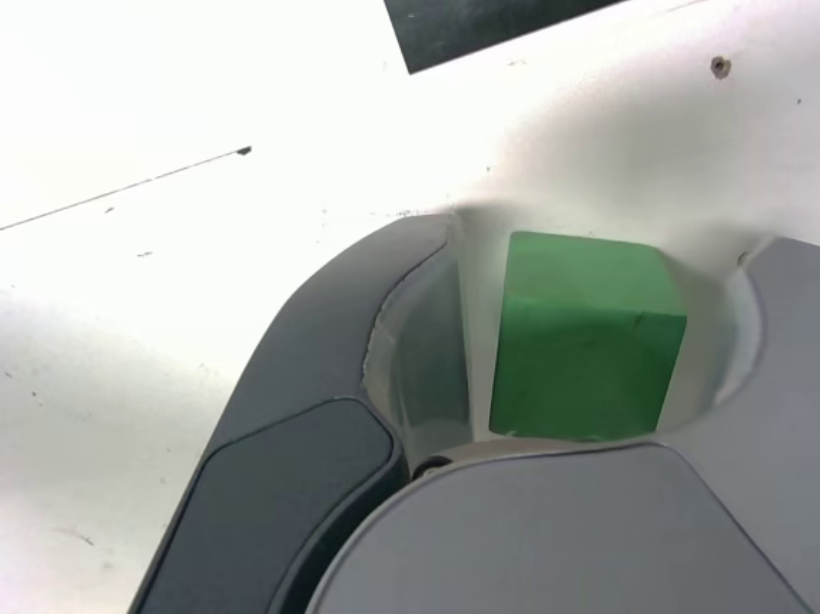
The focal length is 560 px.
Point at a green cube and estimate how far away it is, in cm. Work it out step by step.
Position in the image: (587, 335)
Opposite edges: (500, 331), (678, 350)
Apparent size = √((678 - 500)² + (350 - 331)²) = 179 px
True size ≈ 3.8 cm
Distance from the camera = focal length · true size / apparent size = 560 · 3.8 / 179 = 11.9 cm
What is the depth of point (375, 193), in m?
0.16
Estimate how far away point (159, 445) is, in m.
0.21
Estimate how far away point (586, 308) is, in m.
0.12
